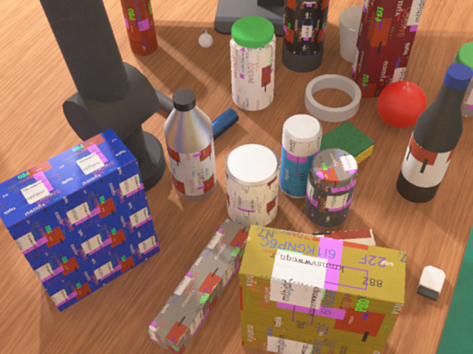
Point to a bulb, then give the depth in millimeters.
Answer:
(205, 39), 1047 millimeters

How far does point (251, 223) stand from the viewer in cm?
79.0

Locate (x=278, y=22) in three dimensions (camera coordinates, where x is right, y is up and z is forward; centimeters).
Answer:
(8.3, 30.8, 109.6)

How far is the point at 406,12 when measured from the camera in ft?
2.744

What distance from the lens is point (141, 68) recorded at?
3.391 feet

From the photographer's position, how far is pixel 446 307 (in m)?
0.721

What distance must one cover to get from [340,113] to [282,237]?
1.334 ft

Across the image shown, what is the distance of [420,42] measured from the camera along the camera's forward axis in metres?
1.063

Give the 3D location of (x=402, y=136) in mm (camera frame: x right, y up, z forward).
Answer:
(275, 67, 911)

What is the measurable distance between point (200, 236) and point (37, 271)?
23.9 centimetres

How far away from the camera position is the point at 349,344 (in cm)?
62.1

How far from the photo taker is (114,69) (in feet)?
2.307

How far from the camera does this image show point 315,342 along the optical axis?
0.639 metres

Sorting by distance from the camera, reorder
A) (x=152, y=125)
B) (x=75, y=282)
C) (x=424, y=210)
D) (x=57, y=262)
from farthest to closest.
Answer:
(x=152, y=125)
(x=424, y=210)
(x=75, y=282)
(x=57, y=262)

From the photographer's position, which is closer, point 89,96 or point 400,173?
point 89,96

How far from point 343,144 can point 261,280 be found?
0.377 metres

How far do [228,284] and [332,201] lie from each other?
0.181 meters

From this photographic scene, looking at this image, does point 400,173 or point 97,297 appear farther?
point 400,173
